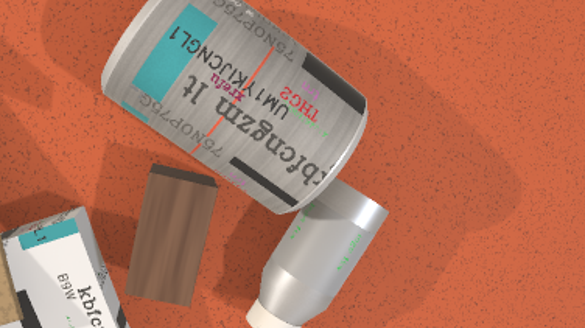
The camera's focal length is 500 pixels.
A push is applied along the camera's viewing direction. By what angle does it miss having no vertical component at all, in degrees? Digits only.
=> 75
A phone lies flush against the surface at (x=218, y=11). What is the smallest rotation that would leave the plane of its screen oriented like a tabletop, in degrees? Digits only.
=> 36
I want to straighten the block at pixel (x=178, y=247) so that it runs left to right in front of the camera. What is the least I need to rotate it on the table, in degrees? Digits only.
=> 74
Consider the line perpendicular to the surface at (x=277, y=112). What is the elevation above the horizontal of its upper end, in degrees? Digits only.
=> 89
